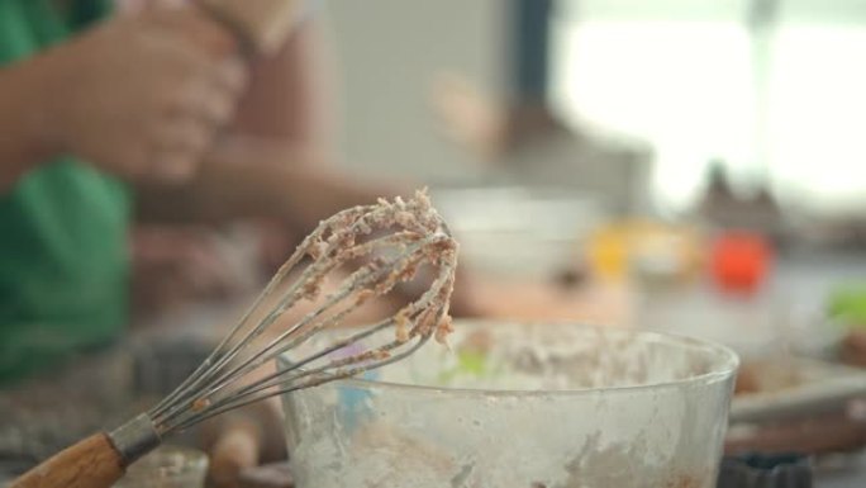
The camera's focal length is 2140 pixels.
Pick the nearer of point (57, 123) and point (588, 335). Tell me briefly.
Point (588, 335) is closer to the camera.
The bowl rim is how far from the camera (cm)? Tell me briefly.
It's about 90.6 cm away.
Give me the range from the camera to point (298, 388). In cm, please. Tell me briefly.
The depth is 88.7 cm.
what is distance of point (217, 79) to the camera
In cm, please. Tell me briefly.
Its depth is about 132.0 cm.
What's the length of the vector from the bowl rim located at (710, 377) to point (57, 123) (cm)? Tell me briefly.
That's roughly 56.3 cm.
